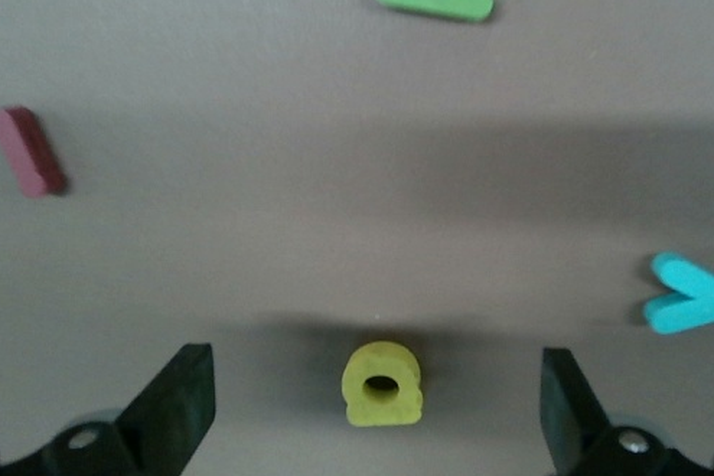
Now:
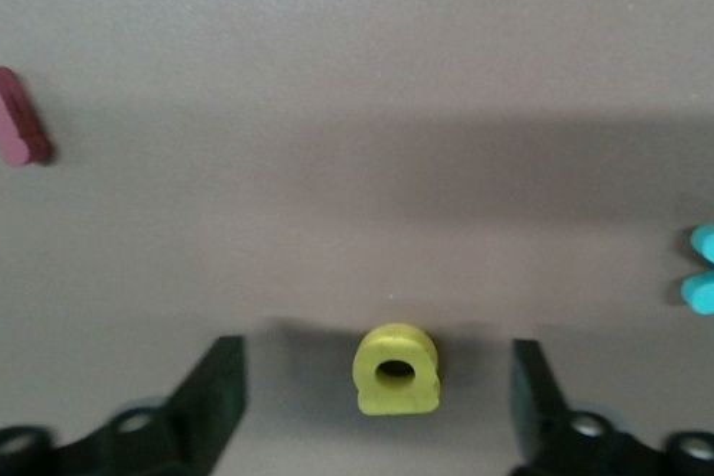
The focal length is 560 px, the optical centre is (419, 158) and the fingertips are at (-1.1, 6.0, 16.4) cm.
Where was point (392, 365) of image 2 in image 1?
[378, 380]
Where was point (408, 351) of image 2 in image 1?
[393, 367]
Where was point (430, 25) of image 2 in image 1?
[411, 70]
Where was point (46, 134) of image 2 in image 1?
[61, 169]
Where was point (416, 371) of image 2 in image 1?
[400, 386]
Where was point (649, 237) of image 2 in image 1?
[614, 262]
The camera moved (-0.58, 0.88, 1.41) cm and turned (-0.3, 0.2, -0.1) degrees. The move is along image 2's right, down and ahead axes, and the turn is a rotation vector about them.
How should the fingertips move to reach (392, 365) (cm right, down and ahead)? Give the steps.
In image 1: (378, 380)
Lens distortion: small
Corrected for the turn = (378, 380) rotated by (0.3, -0.2, 0.1) degrees = (376, 377)
Disparity in x = 376 - 392 = -16 px
Pixels from centre = 376 - 419 = -43 px
Depth = (focal length * move right - pixels from centre * move ahead) / disparity = (560 * (-0.58) - (-43) * 1.41) / (-16) = (-324.8 - (-60.63)) / (-16) = -264.17 / (-16) = 16.5 cm
Right of the camera = (x - centre x) * depth / focal length = (392 - 419) * 16.5 / 560 = -0.8 cm
Down from the camera = (y - centre y) * depth / focal length = (365 - 158) * 16.5 / 560 = 6.1 cm
Offset = (right, down, depth) - fingertips = (-0.8, 6.1, 16.5) - (-1.1, 6.0, 16.4) = (0.3, 0.1, 0.1) cm
Between the fingers? yes
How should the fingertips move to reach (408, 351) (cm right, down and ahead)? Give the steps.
In image 1: (393, 367)
Lens distortion: small
Corrected for the turn = (393, 367) rotated by (0.3, -0.2, 0.1) degrees = (391, 364)
Disparity in x = 391 - 408 = -17 px
Pixels from centre = 391 - 419 = -28 px
Depth = (focal length * move right - pixels from centre * move ahead) / disparity = (560 * (-0.58) - (-28) * 1.41) / (-17) = (-324.8 - (-39.48)) / (-17) = -285.32 / (-17) = 16.8 cm
Right of the camera = (x - centre x) * depth / focal length = (408 - 419) * 16.8 / 560 = -0.3 cm
Down from the camera = (y - centre y) * depth / focal length = (351 - 158) * 16.8 / 560 = 5.8 cm
Offset = (right, down, depth) - fingertips = (-0.3, 5.8, 16.8) - (-1.1, 6.0, 16.4) = (0.8, -0.2, 0.4) cm
Between the fingers? yes
